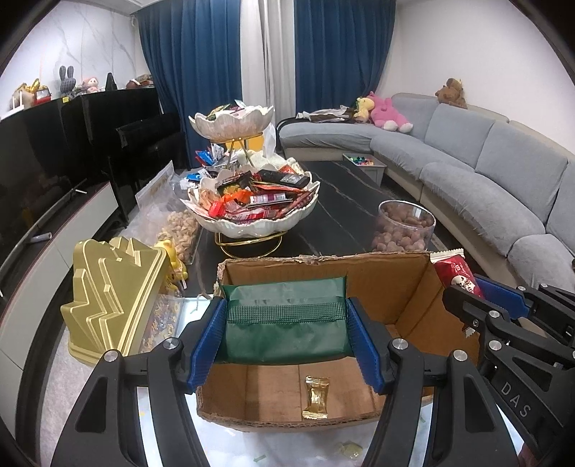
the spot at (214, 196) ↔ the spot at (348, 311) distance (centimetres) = 38.6
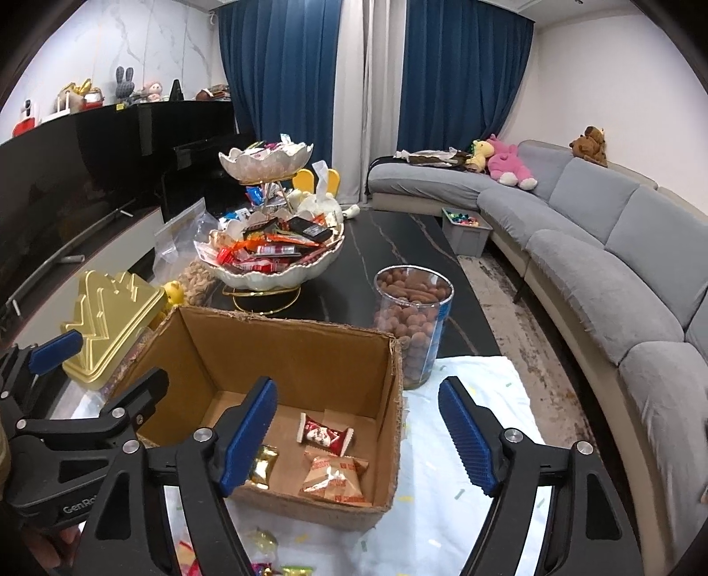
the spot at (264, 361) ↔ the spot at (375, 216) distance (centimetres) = 76.2
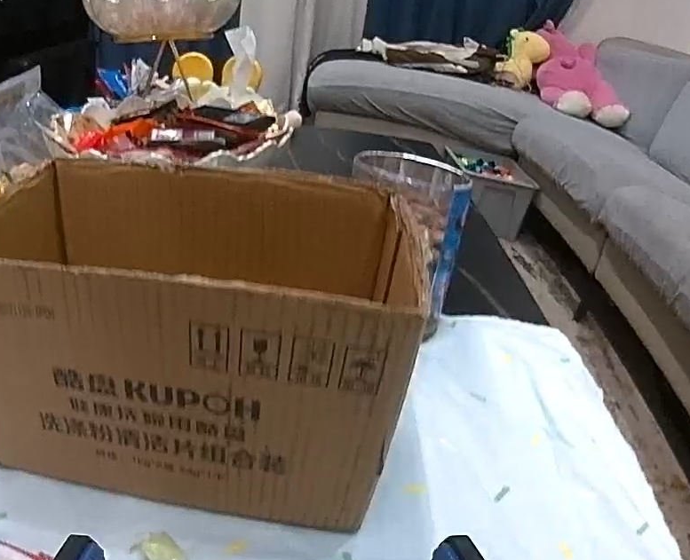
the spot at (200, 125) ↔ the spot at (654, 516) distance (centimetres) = 53.4
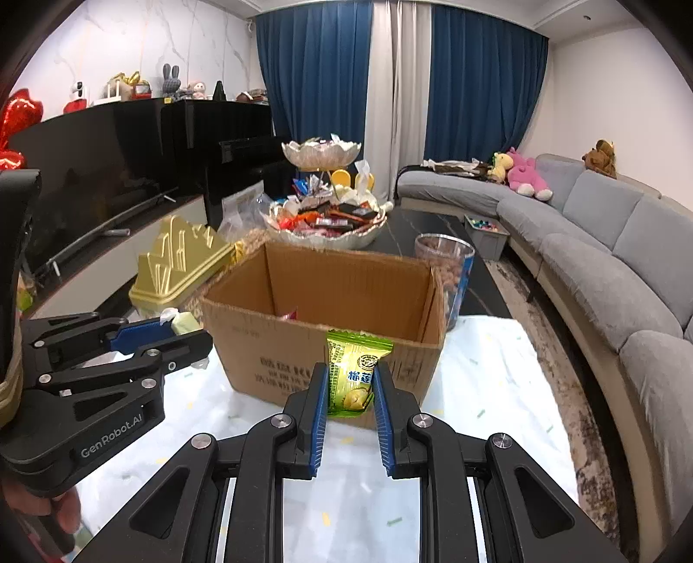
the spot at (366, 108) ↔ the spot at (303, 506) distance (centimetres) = 270.7
